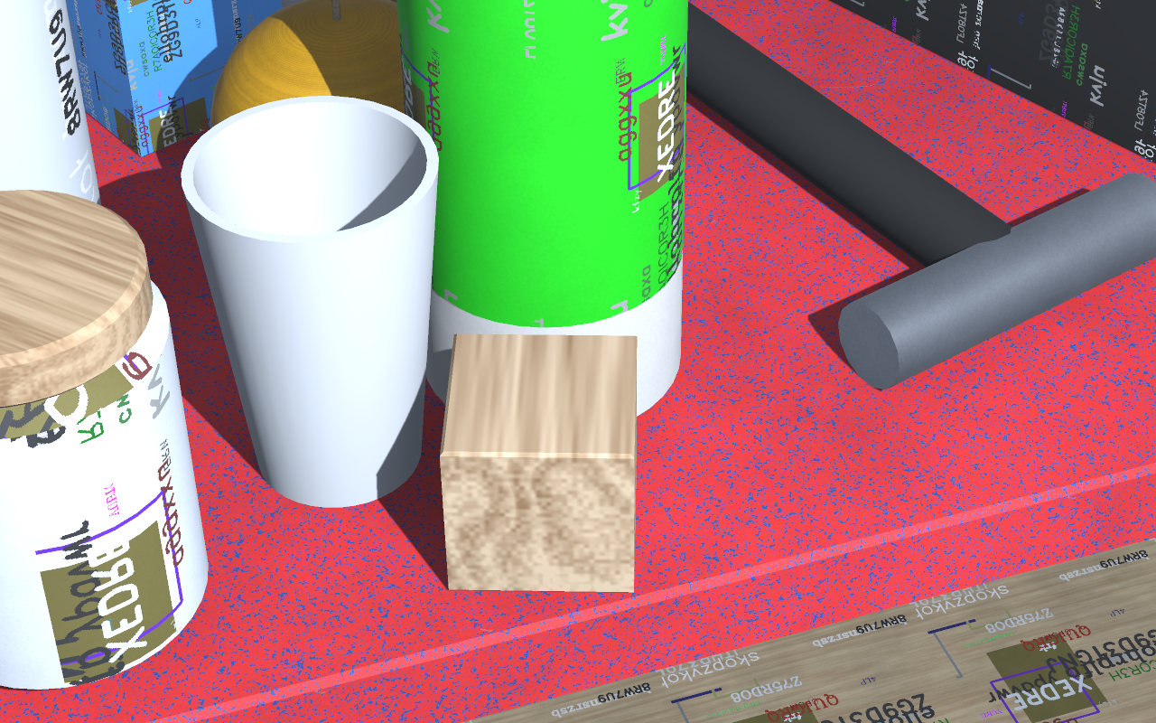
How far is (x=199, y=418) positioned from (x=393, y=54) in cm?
12.0

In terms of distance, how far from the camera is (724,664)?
5.840ft

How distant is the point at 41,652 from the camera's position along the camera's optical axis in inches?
22.51

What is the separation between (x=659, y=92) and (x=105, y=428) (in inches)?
6.63

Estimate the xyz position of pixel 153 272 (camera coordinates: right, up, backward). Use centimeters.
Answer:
(-13.1, 2.7, -72.2)

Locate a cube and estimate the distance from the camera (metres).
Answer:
(540, 463), 0.583 metres

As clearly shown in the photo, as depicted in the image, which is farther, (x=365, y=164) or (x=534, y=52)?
(x=365, y=164)

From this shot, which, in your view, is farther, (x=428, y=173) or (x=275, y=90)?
(x=275, y=90)

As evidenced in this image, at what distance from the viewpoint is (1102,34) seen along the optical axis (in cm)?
75.2

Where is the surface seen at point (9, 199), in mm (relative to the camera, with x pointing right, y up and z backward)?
(-138, 39, -566)

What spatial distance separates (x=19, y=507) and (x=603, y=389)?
0.151m

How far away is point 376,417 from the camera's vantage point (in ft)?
2.031

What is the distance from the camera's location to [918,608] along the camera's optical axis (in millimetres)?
1823

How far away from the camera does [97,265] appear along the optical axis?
545 mm

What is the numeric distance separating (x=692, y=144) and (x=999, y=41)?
0.111 meters

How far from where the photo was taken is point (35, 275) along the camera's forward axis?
542mm

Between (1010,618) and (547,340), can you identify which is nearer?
(547,340)

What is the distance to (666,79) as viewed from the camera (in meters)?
0.604
